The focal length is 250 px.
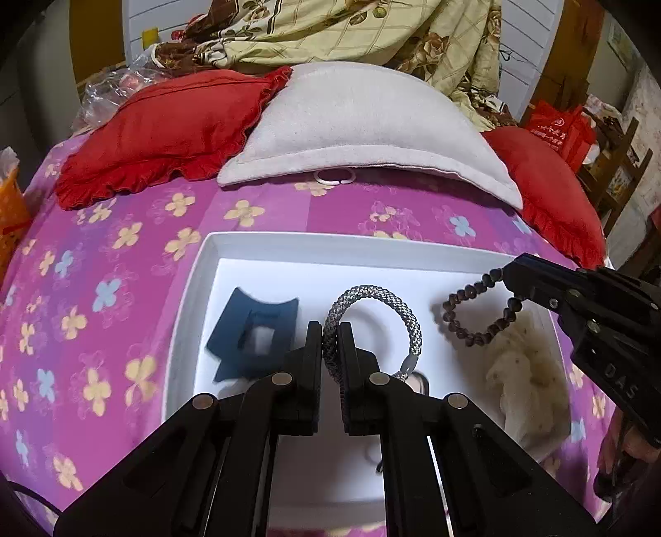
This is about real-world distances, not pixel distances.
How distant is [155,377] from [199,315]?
2.48 inches

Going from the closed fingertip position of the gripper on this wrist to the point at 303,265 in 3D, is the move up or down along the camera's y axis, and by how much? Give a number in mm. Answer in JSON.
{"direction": "up", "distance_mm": 39}

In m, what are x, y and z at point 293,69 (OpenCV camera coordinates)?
(-0.056, -0.339, 0.328)

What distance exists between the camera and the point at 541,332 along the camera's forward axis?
0.181 meters

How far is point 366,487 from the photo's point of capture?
12.9 cm

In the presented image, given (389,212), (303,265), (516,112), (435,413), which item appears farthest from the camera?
(516,112)

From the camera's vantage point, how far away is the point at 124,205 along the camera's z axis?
243 mm

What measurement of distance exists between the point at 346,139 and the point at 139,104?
0.322 m

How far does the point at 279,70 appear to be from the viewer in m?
0.312

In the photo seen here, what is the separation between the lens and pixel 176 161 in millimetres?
268

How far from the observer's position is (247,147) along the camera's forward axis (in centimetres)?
25.6

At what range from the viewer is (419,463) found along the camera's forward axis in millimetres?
42

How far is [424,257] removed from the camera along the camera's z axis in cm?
22.6

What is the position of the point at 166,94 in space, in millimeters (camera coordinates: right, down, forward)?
(-236, -258, 251)

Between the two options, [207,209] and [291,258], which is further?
[207,209]

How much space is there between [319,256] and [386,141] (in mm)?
161

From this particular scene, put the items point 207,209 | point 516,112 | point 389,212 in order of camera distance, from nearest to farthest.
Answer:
point 207,209, point 389,212, point 516,112

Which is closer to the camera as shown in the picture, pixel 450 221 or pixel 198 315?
pixel 198 315

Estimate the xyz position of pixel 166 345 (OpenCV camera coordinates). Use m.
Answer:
(-0.122, 0.057, 0.160)

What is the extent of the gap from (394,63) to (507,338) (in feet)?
2.660

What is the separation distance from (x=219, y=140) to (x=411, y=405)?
1.113 ft

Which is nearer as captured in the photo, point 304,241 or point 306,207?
point 304,241

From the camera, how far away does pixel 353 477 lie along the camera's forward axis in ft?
0.437

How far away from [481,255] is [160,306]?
30.8cm

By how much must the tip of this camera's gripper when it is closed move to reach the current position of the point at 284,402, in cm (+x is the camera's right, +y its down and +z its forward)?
(-1.3, 0.5, -6.1)

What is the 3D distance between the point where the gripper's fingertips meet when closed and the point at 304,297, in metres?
0.080

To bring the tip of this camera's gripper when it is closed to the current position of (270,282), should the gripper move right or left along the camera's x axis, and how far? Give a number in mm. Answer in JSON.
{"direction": "left", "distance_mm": 47}
